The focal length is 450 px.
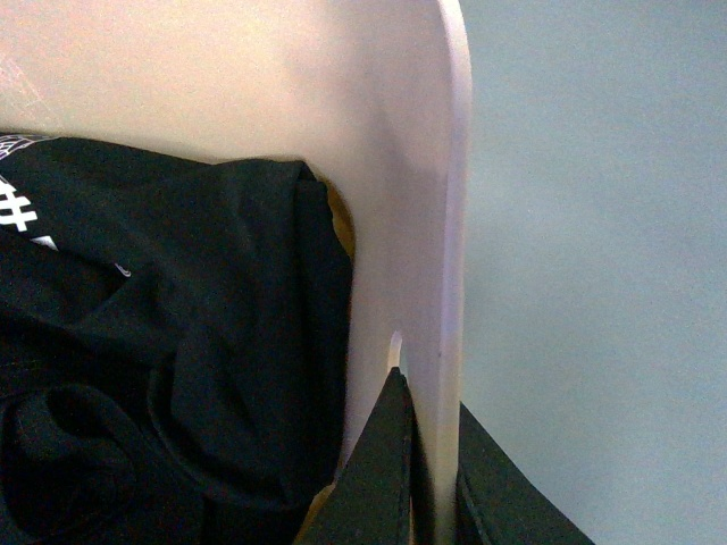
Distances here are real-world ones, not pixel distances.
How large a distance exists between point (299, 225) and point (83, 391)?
118 millimetres

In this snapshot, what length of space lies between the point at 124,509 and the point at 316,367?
105 millimetres

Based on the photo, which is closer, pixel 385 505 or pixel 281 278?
pixel 385 505

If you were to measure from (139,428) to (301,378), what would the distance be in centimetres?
7.8

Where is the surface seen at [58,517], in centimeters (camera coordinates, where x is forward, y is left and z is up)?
(19.0, 12.9, -10.2)

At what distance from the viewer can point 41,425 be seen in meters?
0.188

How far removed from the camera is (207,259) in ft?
0.630

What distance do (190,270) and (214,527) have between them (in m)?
0.112

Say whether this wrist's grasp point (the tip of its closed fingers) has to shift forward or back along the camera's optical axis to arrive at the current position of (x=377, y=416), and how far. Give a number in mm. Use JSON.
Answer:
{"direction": "back", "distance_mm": 21}

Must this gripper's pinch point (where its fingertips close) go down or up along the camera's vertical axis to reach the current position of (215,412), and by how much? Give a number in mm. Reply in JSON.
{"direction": "down", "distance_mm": 33}

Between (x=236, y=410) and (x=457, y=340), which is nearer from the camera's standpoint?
(x=457, y=340)

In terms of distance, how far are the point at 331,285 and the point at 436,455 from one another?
131mm

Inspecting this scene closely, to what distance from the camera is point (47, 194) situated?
0.211 m

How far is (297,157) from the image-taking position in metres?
0.210

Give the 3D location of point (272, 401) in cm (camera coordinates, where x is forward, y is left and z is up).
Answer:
(18.4, 3.7, -5.0)

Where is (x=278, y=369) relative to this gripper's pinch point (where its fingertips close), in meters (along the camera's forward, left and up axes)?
(0.086, 0.043, -0.015)

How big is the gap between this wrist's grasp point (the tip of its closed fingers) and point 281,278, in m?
0.104

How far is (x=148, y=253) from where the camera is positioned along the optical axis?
199 millimetres

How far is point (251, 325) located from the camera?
0.188 metres

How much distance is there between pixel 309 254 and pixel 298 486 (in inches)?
3.78

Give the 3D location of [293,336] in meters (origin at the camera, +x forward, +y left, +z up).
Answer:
(0.190, 0.029, -0.025)

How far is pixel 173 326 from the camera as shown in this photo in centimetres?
20.3

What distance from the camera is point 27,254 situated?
214 millimetres

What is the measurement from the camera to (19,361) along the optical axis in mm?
205

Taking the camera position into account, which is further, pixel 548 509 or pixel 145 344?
pixel 145 344
